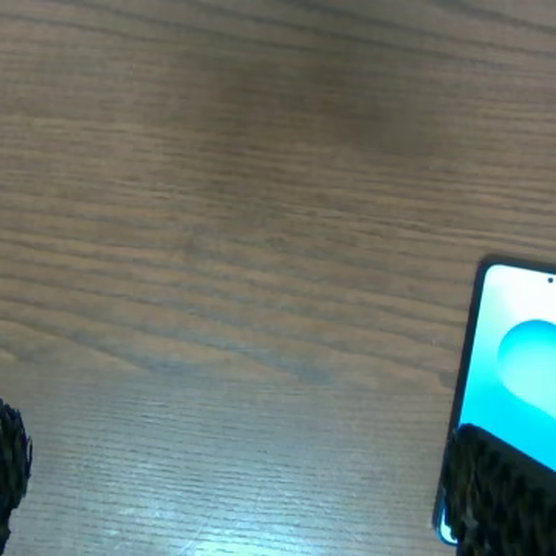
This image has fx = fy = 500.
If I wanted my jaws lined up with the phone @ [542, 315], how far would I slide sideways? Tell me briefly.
Probably 17.0 cm right.

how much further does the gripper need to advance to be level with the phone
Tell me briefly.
16.7 cm from the fingertips.

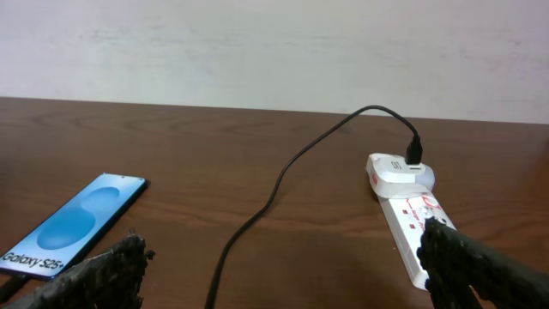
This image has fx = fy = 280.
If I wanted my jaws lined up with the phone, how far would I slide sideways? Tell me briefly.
Probably 22.0 cm left.

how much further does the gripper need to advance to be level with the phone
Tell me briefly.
15.0 cm from the fingertips.

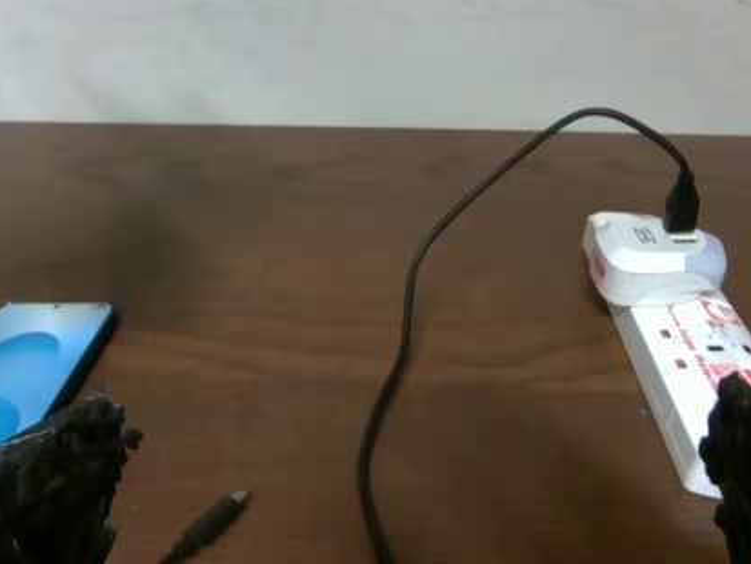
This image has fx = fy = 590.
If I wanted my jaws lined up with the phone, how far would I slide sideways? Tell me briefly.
Probably 20.6 cm left.

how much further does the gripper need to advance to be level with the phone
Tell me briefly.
17.9 cm from the fingertips.

